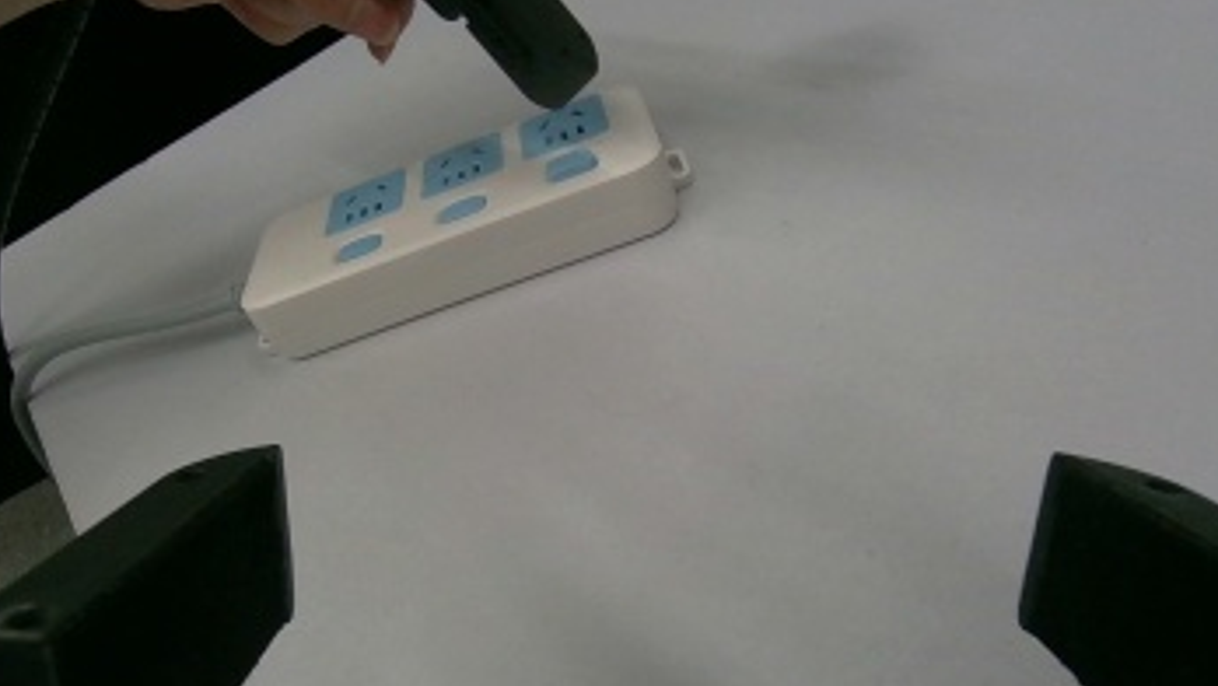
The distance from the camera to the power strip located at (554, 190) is 26.3 cm.
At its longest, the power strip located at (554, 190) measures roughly 16.2 cm.
